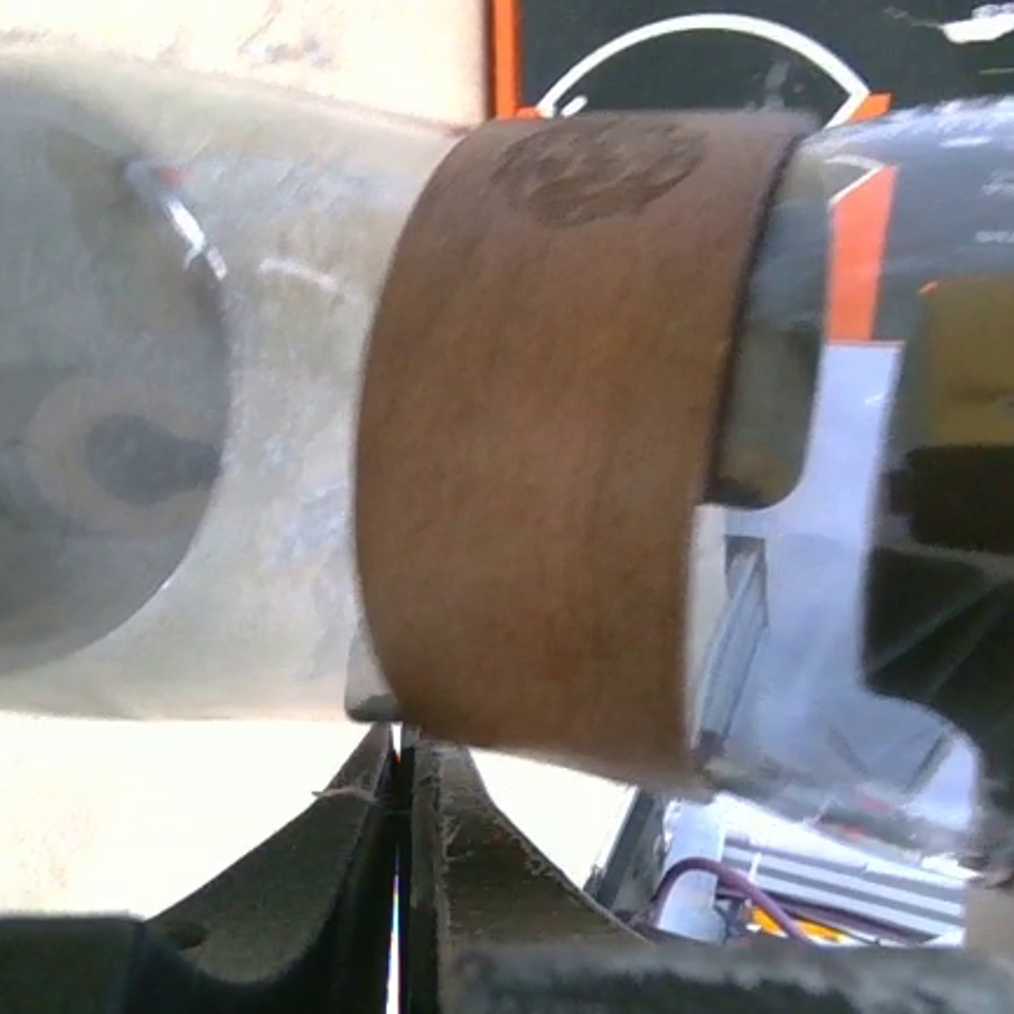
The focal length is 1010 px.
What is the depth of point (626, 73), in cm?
24.5
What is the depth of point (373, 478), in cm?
9.1
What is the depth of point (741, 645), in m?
0.083
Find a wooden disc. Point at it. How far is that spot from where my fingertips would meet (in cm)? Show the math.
Where the fingertips would meet: at (418, 742), depth ≈ 14.8 cm
Wooden disc: at (556, 321), depth ≈ 8.5 cm
Forward = object depth − fingertip depth = 8.5 − 14.8 = -6.3 cm
Right of the fingertips ≈ 1.5 cm
Down from the fingertips ≈ -4.6 cm
Total distance = √(forward² + right² + down²) = √((-6.3)² + 1.5² + (-4.6)²) = 7.9 cm
